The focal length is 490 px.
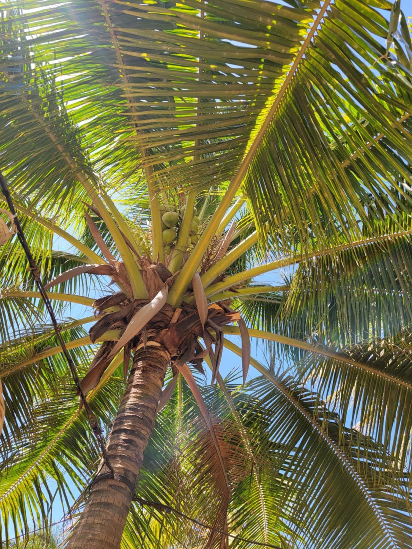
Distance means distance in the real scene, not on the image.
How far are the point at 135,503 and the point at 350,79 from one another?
4.67 meters

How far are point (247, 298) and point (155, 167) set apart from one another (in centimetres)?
281

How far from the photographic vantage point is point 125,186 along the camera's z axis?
388cm

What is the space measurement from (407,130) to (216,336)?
6.43 feet

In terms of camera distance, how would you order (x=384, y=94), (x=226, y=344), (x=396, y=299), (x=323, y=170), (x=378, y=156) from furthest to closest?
(x=226, y=344)
(x=396, y=299)
(x=378, y=156)
(x=323, y=170)
(x=384, y=94)

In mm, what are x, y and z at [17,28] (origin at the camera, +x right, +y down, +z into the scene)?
(-1043, -1361, 2699)

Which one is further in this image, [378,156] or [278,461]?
[278,461]

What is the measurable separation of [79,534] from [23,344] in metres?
2.73

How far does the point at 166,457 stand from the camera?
5094 millimetres

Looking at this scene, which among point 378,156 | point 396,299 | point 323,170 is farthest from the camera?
point 396,299

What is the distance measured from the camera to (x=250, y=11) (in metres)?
2.14

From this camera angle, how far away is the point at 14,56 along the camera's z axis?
2.78m

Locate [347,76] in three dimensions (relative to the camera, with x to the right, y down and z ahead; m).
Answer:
(0.65, -0.91, 2.23)

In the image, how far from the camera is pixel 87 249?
14.5ft

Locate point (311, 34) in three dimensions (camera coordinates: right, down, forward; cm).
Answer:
(48, -110, 222)

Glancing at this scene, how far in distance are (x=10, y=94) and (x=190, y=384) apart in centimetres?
257

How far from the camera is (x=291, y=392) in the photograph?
5.33 meters

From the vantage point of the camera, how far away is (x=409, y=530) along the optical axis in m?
4.24

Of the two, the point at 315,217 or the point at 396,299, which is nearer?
the point at 315,217

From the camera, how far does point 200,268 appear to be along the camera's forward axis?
4.25m

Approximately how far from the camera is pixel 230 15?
214 centimetres

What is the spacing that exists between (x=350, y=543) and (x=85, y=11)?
4524 mm
